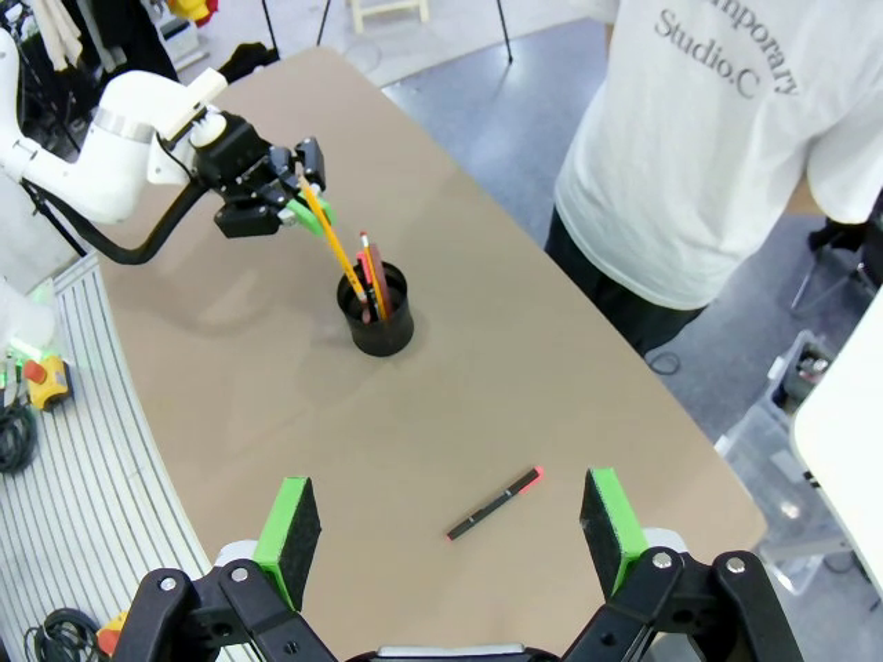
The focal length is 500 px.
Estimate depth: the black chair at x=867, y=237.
about 1.253 m
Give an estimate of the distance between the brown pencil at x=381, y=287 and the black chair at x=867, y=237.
about 1.705 m
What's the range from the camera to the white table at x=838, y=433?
about 0.566 m
